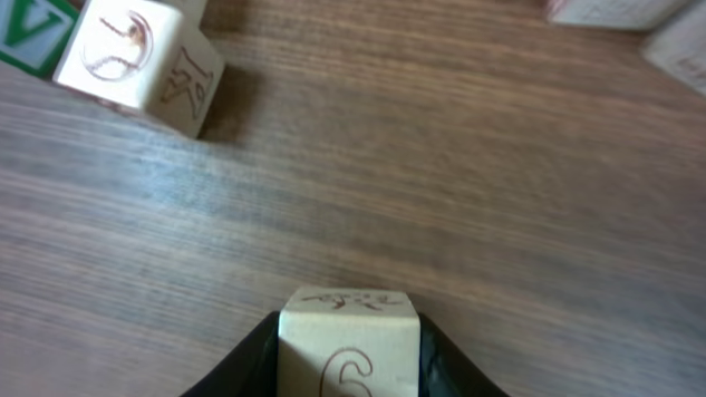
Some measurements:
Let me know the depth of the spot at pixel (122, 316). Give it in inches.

4.7 in.

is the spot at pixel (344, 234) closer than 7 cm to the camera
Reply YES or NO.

NO.

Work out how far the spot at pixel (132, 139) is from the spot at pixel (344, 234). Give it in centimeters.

8.3 cm.

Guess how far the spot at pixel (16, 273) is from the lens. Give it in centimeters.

12.4 cm.

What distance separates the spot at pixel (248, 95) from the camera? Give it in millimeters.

126 mm.

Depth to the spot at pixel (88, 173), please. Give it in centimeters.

12.7 cm.

